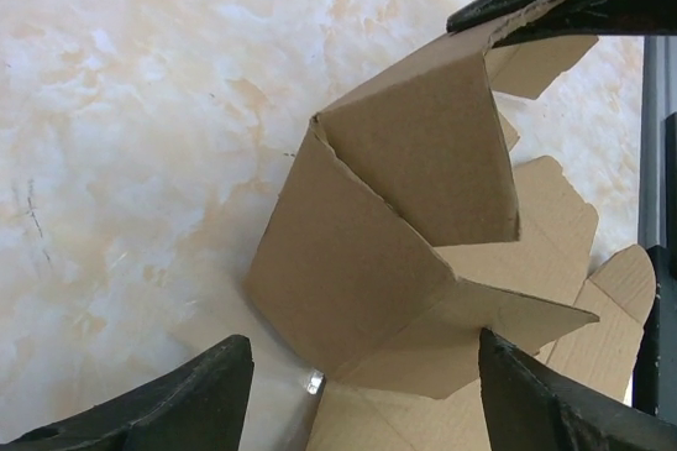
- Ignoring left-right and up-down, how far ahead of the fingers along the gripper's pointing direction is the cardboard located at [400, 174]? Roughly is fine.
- 0.01 m
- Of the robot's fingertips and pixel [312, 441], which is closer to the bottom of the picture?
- pixel [312, 441]
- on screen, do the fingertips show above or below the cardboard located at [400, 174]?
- below
